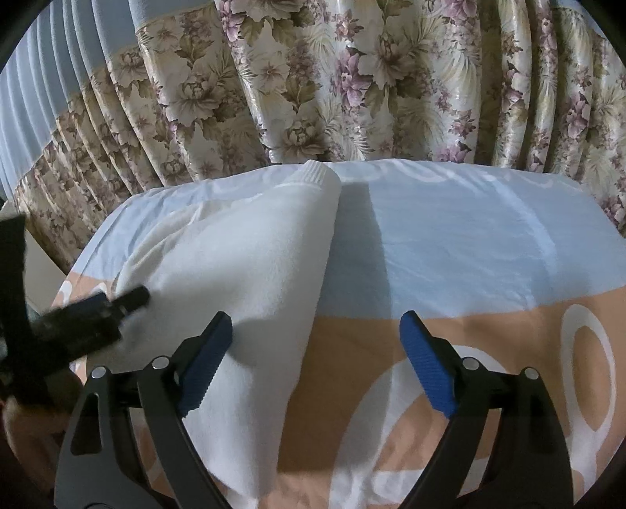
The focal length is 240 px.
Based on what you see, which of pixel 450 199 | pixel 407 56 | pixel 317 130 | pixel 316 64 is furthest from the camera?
pixel 317 130

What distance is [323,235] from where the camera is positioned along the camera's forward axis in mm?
193

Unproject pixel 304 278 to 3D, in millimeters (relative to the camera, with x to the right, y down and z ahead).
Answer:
(-6, 19, 159)

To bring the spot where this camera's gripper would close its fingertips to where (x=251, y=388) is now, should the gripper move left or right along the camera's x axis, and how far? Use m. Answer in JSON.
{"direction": "left", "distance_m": 0.032}

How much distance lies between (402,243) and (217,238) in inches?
6.58

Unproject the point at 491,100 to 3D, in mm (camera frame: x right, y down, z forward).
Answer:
(431, -361, 376)

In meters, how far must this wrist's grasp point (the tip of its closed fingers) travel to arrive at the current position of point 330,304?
0.065

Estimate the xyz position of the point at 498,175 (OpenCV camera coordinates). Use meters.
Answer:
(0.266, -0.107, 0.260)

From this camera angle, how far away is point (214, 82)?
1.535 feet

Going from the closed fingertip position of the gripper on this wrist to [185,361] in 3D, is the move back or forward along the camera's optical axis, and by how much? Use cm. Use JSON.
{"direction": "back", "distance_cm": 5.7}

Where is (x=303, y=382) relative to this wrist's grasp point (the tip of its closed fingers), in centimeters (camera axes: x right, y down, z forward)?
(-0.8, 5.7, 2.4)

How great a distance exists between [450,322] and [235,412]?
15.9 cm

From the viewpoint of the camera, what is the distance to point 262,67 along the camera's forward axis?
15.55 inches

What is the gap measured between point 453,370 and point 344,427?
0.323 ft

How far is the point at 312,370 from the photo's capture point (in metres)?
0.158

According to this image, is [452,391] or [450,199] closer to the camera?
[452,391]

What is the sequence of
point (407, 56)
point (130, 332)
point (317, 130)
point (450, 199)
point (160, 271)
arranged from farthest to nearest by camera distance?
1. point (317, 130)
2. point (407, 56)
3. point (450, 199)
4. point (160, 271)
5. point (130, 332)

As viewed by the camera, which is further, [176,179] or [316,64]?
[176,179]

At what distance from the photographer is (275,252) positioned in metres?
0.165

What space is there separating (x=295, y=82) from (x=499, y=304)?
1.837ft

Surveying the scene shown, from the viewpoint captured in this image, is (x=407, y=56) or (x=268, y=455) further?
(x=407, y=56)

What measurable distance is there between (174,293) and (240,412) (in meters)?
0.110

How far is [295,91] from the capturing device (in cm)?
47.3

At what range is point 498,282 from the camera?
16.5 centimetres

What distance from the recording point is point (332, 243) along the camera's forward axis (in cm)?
23.7

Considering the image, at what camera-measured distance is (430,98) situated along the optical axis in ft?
1.299

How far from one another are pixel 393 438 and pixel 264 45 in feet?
2.035
